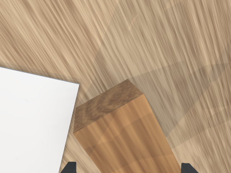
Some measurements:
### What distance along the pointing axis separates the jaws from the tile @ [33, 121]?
0.014 m

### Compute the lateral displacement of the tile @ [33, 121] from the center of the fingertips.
0.080 m to the left

